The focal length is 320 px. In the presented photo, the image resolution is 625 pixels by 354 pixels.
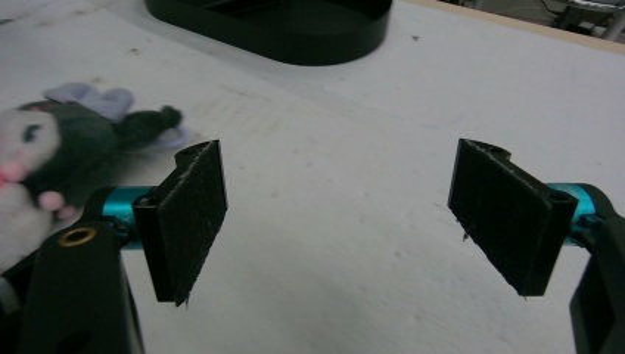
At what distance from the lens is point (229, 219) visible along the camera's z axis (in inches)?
7.39

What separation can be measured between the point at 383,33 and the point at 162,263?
11.82 inches

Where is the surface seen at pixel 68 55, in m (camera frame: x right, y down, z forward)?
(-0.232, -0.115, 0.302)

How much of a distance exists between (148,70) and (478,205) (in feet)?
0.96

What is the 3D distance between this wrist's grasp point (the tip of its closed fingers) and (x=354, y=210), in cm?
8.2

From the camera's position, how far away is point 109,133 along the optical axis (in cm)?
18.1

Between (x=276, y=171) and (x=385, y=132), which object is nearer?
(x=276, y=171)

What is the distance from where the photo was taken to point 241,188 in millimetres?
202

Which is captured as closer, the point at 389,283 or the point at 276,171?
the point at 389,283

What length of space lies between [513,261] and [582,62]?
0.32 meters

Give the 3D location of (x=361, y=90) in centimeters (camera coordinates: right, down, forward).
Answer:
(4.2, -7.1, 26.7)

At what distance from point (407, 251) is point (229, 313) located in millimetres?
98

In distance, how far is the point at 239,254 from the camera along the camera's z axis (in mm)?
173

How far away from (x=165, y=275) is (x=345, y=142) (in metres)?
0.17

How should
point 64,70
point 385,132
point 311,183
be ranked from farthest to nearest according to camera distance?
point 64,70
point 385,132
point 311,183

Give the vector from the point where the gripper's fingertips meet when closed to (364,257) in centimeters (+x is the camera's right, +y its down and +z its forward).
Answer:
(2.0, 3.7, 6.0)

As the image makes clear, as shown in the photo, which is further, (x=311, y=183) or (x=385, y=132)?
(x=385, y=132)

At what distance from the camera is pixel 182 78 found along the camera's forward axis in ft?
0.91

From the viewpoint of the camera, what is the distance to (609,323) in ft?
0.20

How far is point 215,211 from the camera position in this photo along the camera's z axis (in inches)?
4.01

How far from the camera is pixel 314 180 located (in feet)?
0.68

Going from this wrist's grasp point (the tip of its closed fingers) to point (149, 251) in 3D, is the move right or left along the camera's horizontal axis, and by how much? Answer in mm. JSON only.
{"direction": "left", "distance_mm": 46}

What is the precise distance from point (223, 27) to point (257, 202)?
197 mm

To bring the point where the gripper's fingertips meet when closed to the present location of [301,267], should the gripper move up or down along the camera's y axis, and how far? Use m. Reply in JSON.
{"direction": "down", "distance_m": 0.041}

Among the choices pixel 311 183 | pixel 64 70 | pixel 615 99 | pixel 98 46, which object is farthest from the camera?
pixel 98 46

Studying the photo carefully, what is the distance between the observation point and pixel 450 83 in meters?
0.27

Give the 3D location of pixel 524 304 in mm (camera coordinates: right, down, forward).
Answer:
(104, 63, 156)
